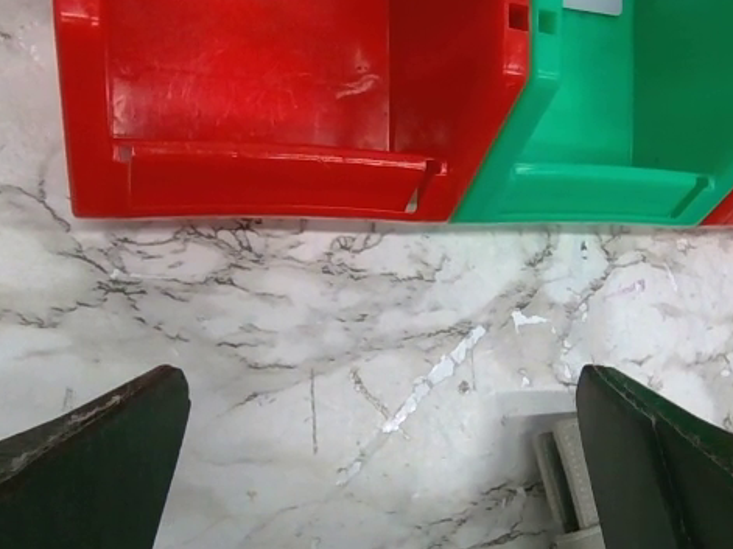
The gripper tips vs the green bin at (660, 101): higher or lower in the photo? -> lower
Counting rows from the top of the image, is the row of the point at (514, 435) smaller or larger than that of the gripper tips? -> larger
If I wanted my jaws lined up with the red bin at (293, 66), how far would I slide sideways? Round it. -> left by 4 centimeters
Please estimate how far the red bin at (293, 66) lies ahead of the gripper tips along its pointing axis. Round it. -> 14 centimeters
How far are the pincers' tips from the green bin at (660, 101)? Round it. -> 21 centimeters
